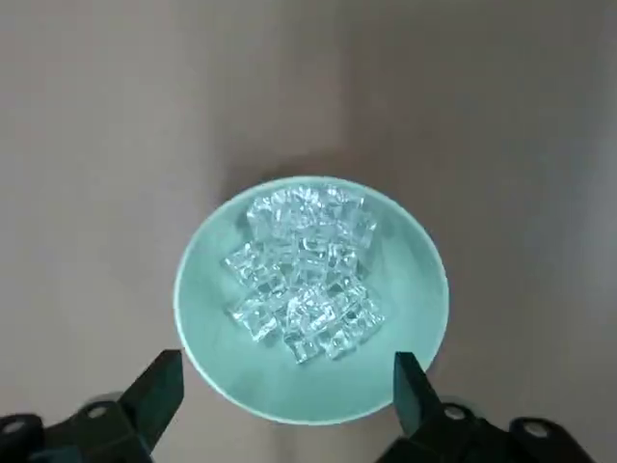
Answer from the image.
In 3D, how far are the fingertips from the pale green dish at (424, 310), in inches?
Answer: It measures 3.1 inches.
